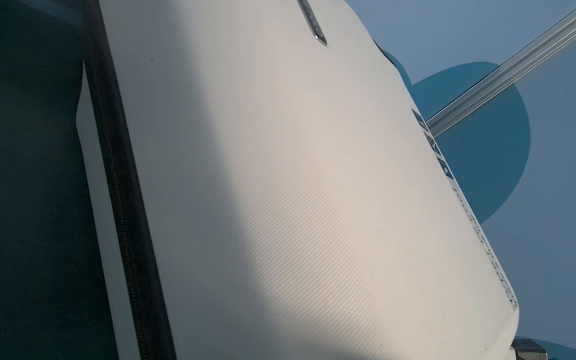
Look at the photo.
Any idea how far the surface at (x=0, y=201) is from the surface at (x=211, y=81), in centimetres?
21.6 centimetres.
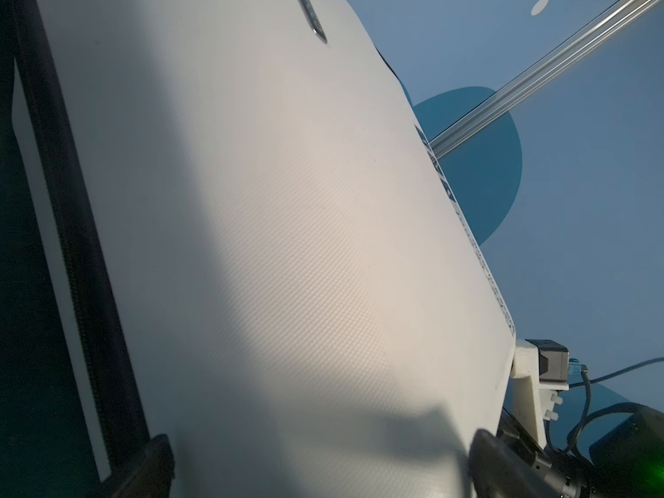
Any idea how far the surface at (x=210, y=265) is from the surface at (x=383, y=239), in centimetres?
6.6 centimetres.
